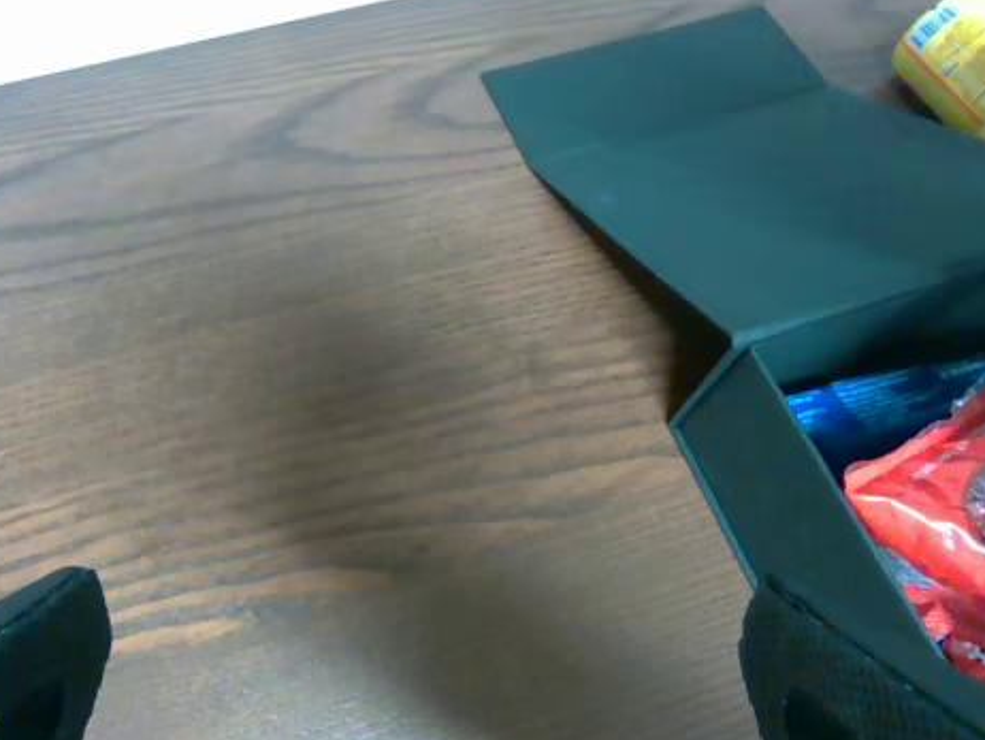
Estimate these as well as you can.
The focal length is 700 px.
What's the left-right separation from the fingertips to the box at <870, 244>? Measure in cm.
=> Right 18.8 cm
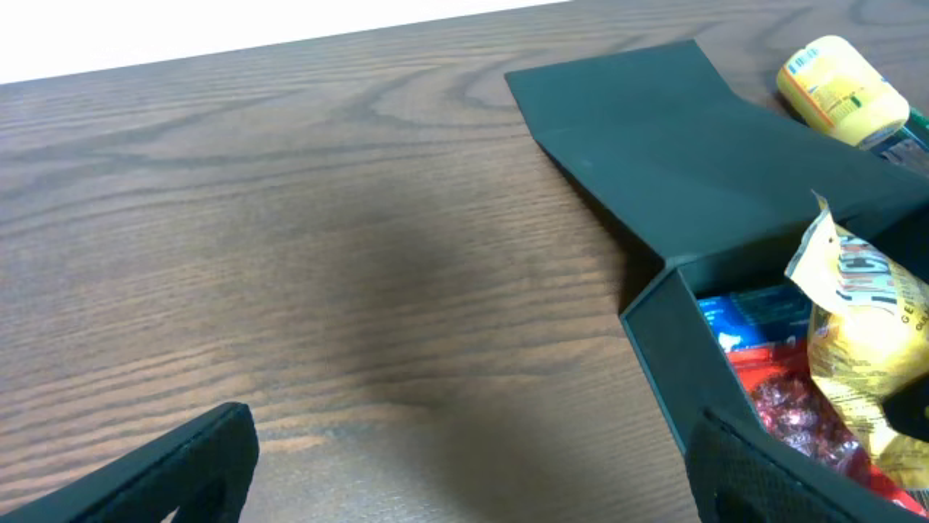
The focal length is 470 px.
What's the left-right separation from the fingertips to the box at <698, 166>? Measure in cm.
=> Right 16.5 cm
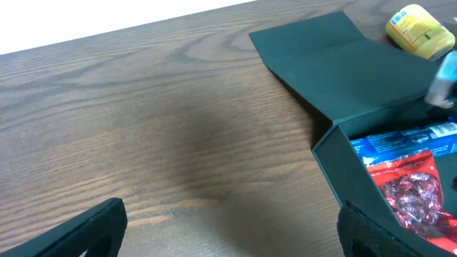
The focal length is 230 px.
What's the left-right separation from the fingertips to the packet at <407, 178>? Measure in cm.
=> Right 21.1 cm
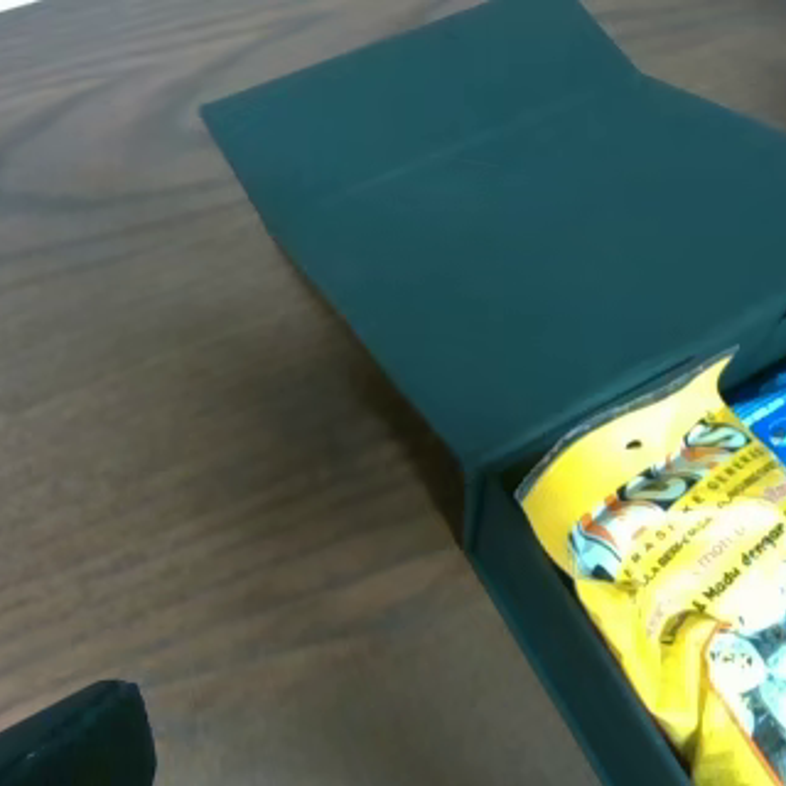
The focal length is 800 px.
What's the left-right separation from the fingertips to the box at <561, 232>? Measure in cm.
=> Right 2.0 cm
